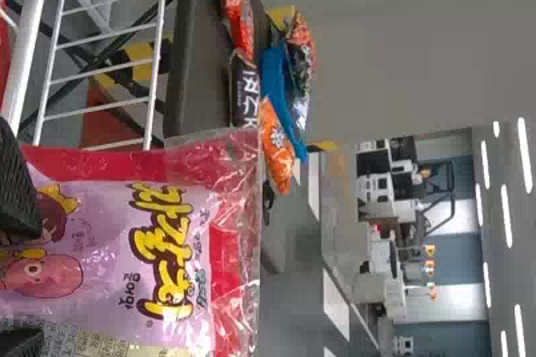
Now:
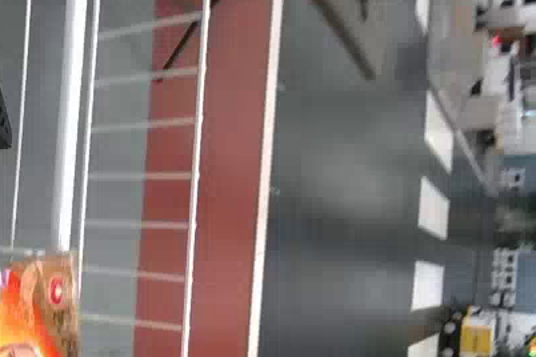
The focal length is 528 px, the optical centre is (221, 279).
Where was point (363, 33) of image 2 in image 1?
[267, 238]
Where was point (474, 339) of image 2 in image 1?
out of view
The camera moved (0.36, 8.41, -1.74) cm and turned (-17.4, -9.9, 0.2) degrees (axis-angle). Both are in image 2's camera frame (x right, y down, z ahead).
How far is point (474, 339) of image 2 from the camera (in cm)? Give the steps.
In image 1: out of view, so can't triangulate
Depth by eye: about 590.9 cm
